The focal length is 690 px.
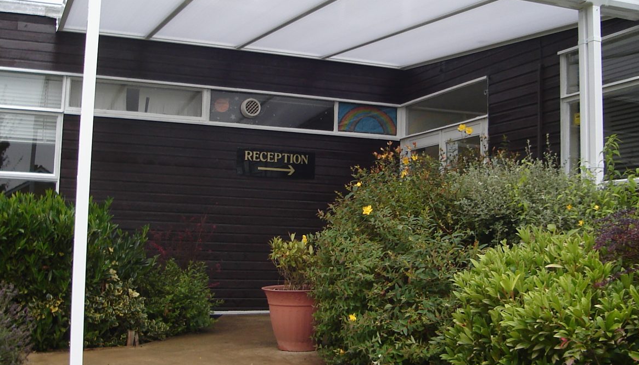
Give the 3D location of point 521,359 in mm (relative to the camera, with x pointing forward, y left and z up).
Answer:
(3730, -1079, -950)

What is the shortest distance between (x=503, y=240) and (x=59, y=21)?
5.59m

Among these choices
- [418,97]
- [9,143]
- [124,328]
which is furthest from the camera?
[418,97]

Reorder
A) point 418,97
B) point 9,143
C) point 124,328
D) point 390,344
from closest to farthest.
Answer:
point 390,344
point 124,328
point 9,143
point 418,97

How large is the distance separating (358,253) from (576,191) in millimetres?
1781

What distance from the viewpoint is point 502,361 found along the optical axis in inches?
146

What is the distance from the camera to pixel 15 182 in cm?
788

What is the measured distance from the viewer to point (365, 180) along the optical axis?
595cm

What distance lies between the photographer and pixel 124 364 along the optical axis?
554 cm

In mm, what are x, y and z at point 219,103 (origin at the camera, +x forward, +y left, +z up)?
(8836, 1270, 1004)

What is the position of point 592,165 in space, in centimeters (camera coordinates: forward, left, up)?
(597, -233, 14)

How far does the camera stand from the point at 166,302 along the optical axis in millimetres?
6831

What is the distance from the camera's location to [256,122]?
8.97 meters

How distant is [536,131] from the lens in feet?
24.4

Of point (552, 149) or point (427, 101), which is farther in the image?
point (427, 101)

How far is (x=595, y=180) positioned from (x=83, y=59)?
5.88m

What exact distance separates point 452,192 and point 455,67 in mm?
3559

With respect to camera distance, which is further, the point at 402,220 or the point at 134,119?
the point at 134,119

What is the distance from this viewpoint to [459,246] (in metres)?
4.93

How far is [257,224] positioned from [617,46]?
4647mm

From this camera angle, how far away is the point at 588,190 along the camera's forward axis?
17.7ft

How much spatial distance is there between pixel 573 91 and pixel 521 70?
0.76 m

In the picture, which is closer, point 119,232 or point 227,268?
point 119,232
